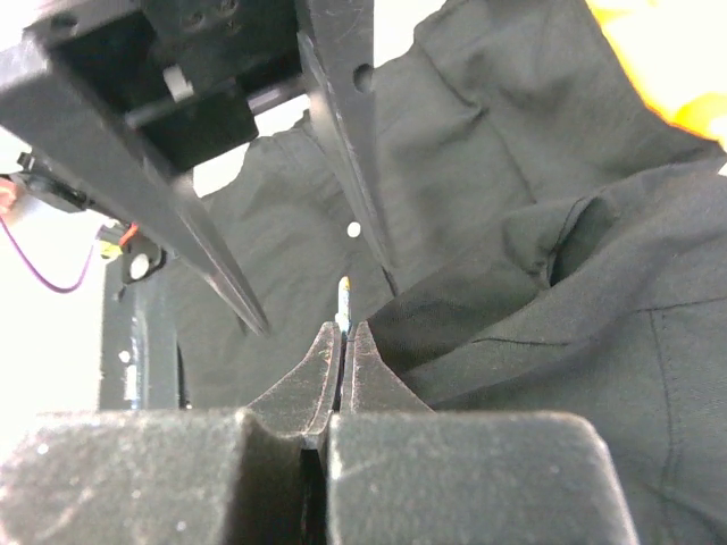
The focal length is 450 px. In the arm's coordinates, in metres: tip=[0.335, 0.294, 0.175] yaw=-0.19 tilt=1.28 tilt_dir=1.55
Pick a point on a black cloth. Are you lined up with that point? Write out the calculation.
Black cloth: at (553, 216)
Spot straight below the gripper: (403, 353)
Error right in the image ~ 0.064 m
Error up in the image ~ 0.053 m
Image right, in the arm's axes = (cos(yaw), sin(yaw)) = (cos(-0.19), sin(-0.19)) = (0.982, -0.189)
Image up, in the arm's axes = (-sin(yaw), cos(yaw)) = (0.189, 0.982)
Move = error right * image right + error up * image up = 0.064 * (0.982, -0.189) + 0.053 * (0.189, 0.982) = (0.073, 0.040) m
Target = tip + move = (0.335, 0.294) + (0.073, 0.040) = (0.408, 0.334) m
Distance to move = sqrt(0.073**2 + 0.040**2) = 0.083 m
Lined up (within 0.02 m)? 0.083 >= 0.02, so no
